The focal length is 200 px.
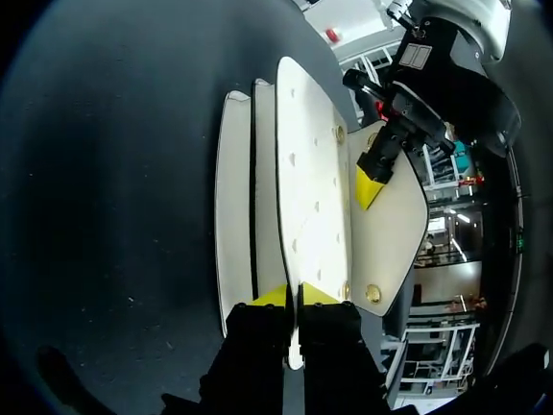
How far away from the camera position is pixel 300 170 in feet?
0.399

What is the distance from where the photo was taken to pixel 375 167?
0.150 m

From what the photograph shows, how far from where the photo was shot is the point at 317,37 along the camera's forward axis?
1.299 feet

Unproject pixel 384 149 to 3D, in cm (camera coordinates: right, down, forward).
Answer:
(8.6, -4.7, 14.2)

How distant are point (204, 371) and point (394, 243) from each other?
0.174 metres

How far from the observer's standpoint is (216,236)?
0.440 ft

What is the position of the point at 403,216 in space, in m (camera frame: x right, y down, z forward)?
(0.099, 0.007, 0.137)

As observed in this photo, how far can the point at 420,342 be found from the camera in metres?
2.004

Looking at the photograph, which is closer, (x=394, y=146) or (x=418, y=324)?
(x=394, y=146)

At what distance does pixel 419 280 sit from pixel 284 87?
536.5cm

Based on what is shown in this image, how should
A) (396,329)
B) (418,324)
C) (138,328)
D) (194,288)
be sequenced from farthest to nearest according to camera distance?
(418,324) → (396,329) → (194,288) → (138,328)

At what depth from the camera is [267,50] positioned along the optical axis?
212 mm

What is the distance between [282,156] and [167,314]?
0.375 feet

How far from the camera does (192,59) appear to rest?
0.420 feet

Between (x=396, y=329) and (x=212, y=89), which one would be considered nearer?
(x=212, y=89)

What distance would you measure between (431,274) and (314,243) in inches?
207.50

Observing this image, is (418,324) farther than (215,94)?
Yes

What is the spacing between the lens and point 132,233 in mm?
91

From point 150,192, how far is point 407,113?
175mm

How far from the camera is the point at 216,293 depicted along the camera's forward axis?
126 millimetres

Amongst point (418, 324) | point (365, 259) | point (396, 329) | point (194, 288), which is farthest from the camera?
point (418, 324)

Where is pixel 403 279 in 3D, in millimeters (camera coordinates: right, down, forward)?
(97, 56, 127)

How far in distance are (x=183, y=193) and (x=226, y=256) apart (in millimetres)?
49
